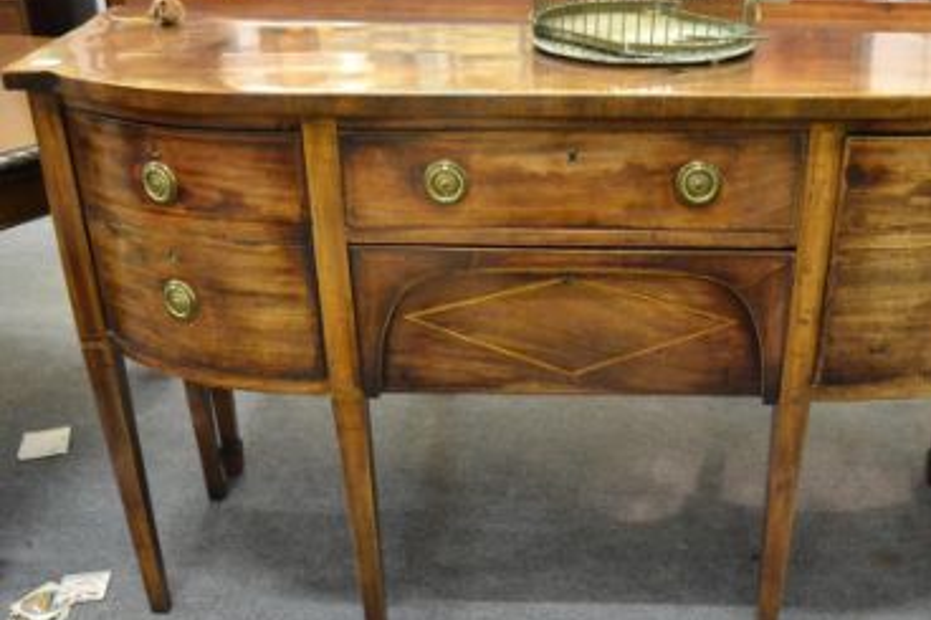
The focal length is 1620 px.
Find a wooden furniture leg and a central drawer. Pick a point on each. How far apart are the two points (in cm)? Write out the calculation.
Wooden furniture leg: pixel (798, 390), depth ≈ 250.0 cm
Central drawer: pixel (570, 186), depth ≈ 235.2 cm
Offset in the image plane ≈ 46.2 cm
Depth offset = 250.0 − 235.2 = 14.8 cm
Straight-line distance = √(offset in the image plane² + depth offset²) = √(46.2² + 14.8²) = 48.5 cm
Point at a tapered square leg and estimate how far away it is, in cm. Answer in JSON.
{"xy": [777, 530], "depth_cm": 265.0}
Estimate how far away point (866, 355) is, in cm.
248.2
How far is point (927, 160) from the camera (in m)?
2.339
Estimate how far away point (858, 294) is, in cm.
242.7
